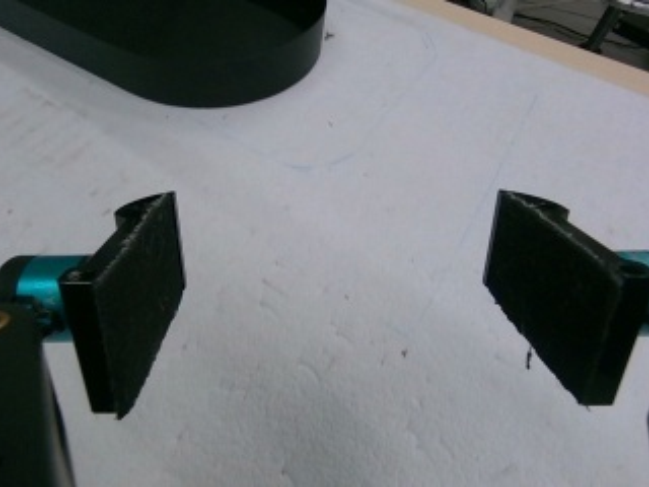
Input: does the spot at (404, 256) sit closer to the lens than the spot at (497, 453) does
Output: no
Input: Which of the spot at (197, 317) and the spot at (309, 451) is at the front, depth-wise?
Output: spot at (309, 451)
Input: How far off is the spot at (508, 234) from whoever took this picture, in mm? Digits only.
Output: 104
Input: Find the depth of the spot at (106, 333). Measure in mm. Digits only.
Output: 71
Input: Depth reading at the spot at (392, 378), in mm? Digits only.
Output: 170
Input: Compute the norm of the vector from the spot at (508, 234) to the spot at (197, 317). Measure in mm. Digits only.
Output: 122
